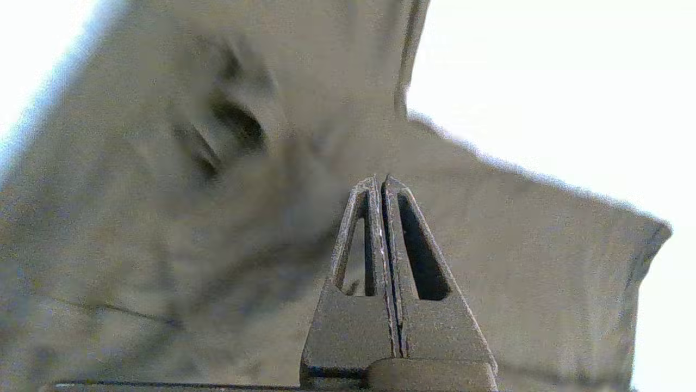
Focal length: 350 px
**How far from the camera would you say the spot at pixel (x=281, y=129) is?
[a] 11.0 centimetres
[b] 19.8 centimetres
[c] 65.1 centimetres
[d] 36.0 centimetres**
[b] 19.8 centimetres

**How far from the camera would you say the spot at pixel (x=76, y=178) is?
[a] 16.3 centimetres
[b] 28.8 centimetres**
[a] 16.3 centimetres

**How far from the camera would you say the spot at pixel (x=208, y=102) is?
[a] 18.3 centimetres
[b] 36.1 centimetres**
[a] 18.3 centimetres

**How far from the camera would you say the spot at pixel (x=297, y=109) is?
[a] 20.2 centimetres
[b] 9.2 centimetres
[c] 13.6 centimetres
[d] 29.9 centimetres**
[a] 20.2 centimetres

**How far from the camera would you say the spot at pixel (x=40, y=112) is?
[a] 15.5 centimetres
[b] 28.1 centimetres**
[a] 15.5 centimetres

